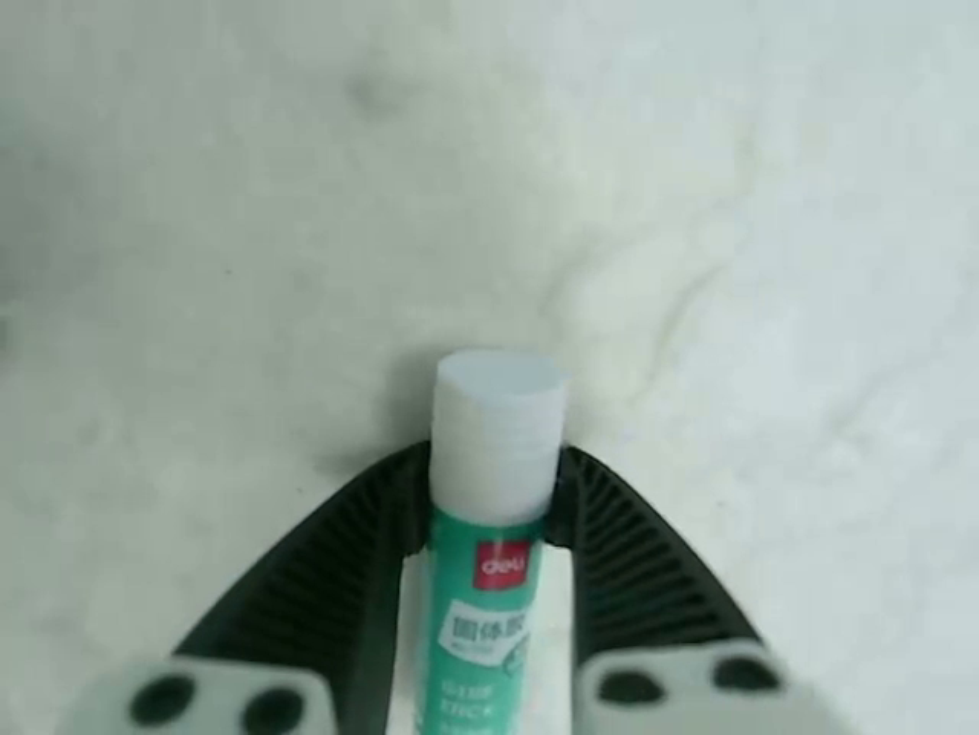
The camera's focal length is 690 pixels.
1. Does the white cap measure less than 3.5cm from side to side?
yes
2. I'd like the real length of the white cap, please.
approximately 3.2cm
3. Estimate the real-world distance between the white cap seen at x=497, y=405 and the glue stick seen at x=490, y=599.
approximately 3.6cm
